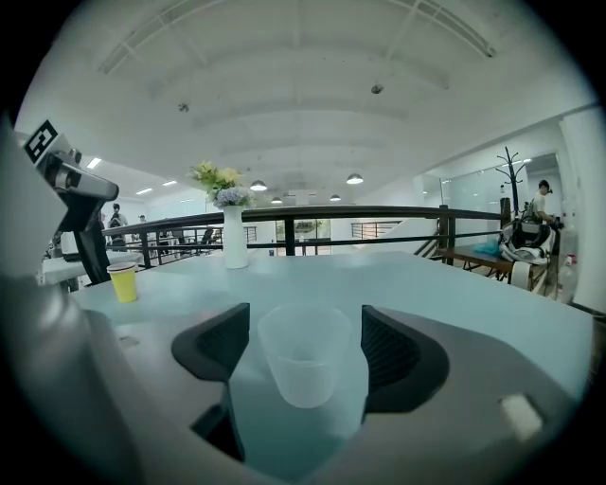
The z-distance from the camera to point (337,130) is 3.2m.
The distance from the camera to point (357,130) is 3.1m.
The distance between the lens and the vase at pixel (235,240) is 0.5m.
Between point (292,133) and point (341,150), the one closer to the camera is point (292,133).
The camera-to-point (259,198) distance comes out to 6.2m.
